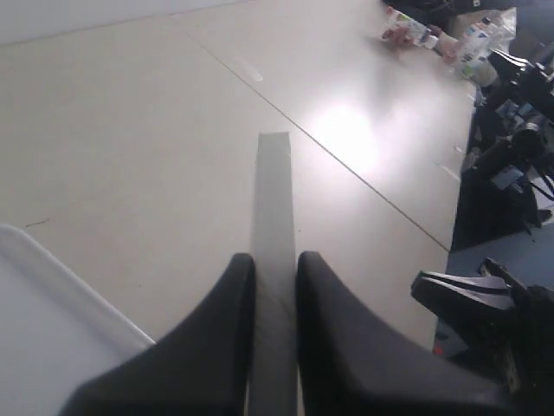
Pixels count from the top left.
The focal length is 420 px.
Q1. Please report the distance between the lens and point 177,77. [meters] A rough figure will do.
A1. 0.69 meters.

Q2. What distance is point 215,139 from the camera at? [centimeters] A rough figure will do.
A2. Depth: 64 centimeters.

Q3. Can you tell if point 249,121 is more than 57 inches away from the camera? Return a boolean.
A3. False

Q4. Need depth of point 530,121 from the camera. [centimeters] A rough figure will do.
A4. Point 530,121 sits about 97 centimeters away.

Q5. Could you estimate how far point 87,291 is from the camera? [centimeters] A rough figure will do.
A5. Looks like 40 centimeters.

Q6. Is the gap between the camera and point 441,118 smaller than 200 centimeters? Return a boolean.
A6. True

